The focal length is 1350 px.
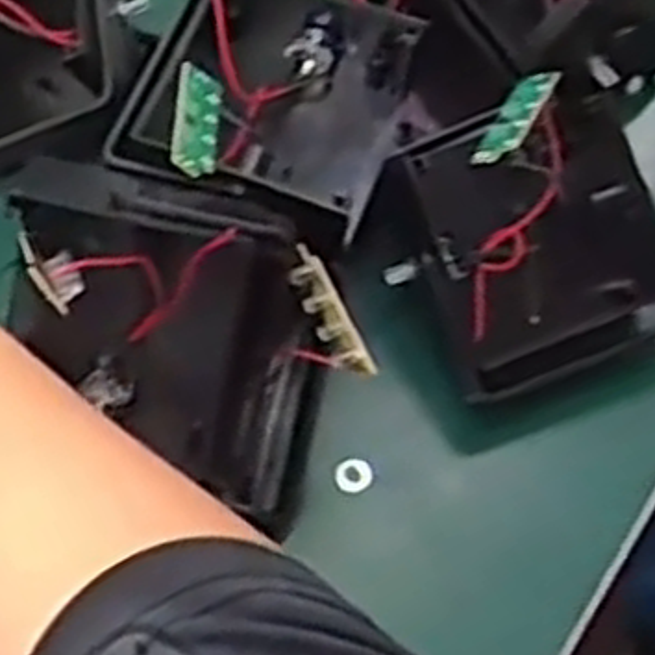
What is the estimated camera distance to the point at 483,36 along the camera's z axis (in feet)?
1.755

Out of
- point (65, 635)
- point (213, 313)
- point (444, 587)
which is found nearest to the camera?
point (65, 635)

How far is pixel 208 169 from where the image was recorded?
0.449m

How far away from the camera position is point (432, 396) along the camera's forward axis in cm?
51.0

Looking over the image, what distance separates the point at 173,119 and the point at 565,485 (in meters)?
0.216

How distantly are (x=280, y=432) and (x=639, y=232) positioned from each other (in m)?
0.154

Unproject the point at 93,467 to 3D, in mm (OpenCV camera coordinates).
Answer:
(-54, 32, 312)

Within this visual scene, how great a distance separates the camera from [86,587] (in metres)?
0.286

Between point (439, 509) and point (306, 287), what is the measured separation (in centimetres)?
11.4

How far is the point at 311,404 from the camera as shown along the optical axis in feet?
1.586

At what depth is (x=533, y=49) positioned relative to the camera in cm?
51.9

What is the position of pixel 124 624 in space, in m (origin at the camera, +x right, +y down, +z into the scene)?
(-0.042, 0.060, 0.283)

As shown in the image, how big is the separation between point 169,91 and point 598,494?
245 millimetres

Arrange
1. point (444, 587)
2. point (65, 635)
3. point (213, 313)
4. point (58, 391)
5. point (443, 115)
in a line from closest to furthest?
point (65, 635), point (58, 391), point (213, 313), point (444, 587), point (443, 115)

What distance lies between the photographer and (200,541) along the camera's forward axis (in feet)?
1.010

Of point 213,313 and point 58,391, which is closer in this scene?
point 58,391

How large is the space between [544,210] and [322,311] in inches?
4.31

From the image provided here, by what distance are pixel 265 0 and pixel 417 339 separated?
0.458 ft

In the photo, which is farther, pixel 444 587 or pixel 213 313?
pixel 444 587

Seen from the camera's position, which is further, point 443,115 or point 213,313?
point 443,115

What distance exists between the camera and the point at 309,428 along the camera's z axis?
18.99 inches

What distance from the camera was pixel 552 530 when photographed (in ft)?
1.798

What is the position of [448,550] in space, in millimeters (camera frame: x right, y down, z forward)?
(44, 80, 511)
